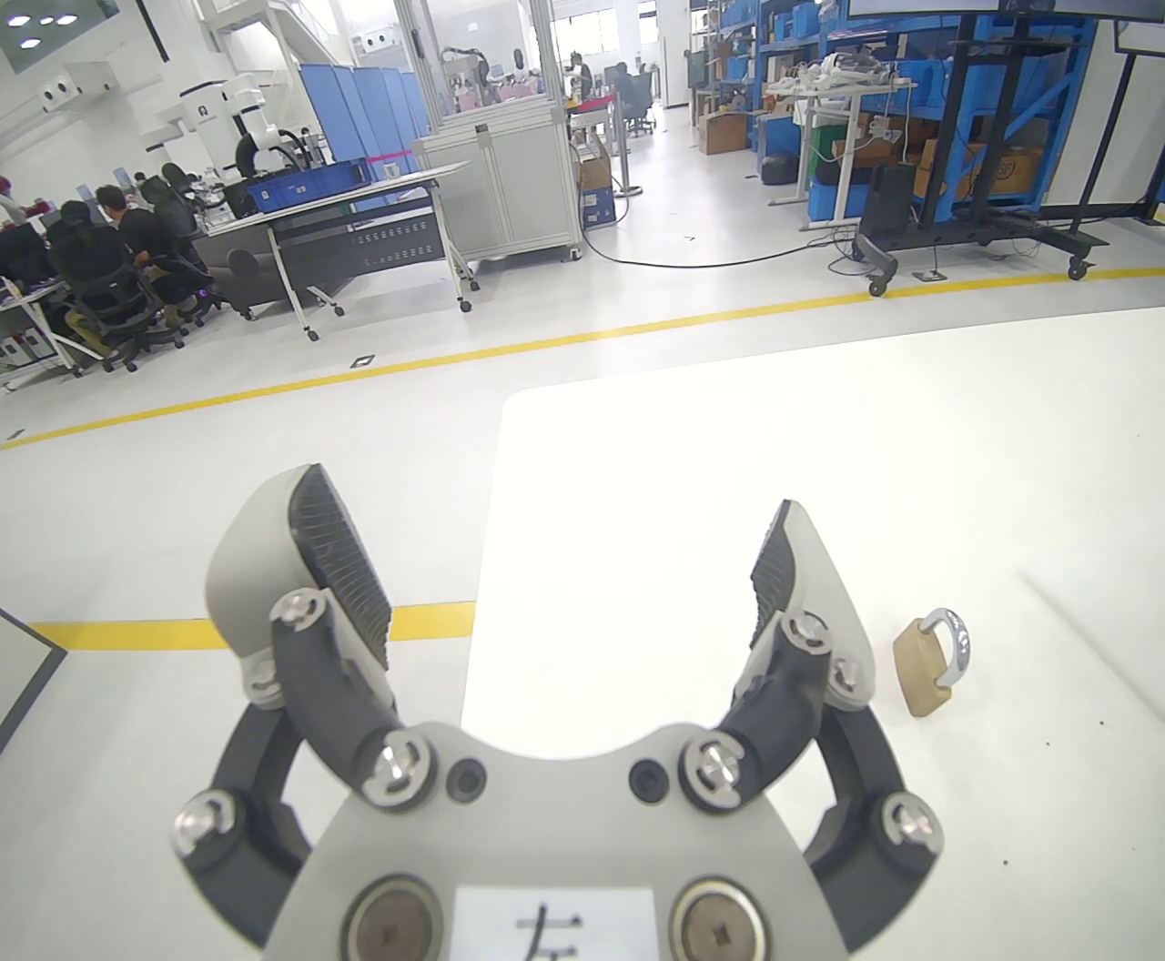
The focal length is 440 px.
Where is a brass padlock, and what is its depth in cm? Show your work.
Position in the image: (927, 663)
Opposite edges: (920, 618), (947, 700)
Size in pixels = sqrt((947 - 920)^2 + (700 - 618)^2) = 86 px
Physical size ≈ 4.5 cm
Depth = focal length * physical size / size in pixels = 440 * 4.5 / 86 = 23.0 cm
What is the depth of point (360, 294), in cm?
327.8
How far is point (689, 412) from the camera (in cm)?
45.2
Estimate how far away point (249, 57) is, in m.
4.525
